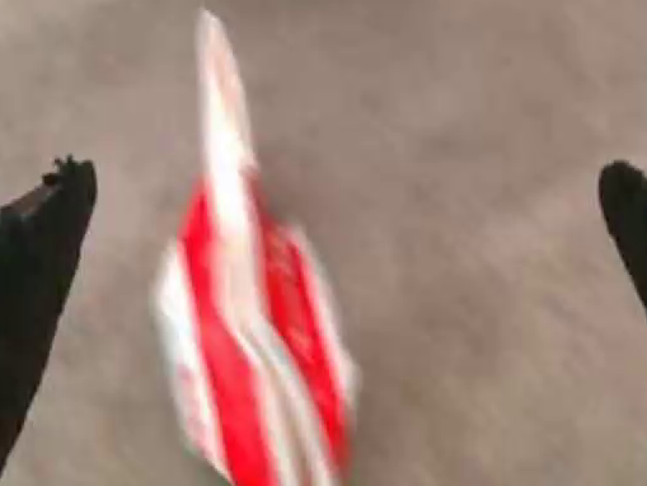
Please determine whether the point at (622,213) is closer to the camera than the point at (523,304). True or false? -> True.
Please give distance of the point at (445,384) from the point at (622,213). -> ~17 cm.
From the camera's point of view, is the point at (534,134) or the point at (139,417) farther away? -> The point at (534,134).
How far into the scene is the point at (80,374), counting from the camera? -> ~27 cm.
How distant is the point at (523,304) from the point at (80,374)? -> ~20 cm.
Depth estimate for the point at (451,431), please. -> ~27 cm.
